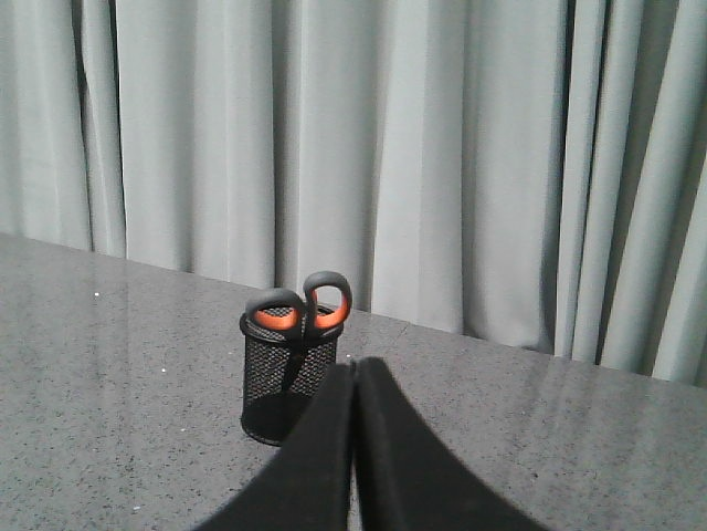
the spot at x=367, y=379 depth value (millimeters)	101
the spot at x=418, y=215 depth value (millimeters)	697
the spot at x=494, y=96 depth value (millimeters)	682
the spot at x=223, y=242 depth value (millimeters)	836
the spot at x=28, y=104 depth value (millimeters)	888
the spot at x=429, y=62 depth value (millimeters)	650
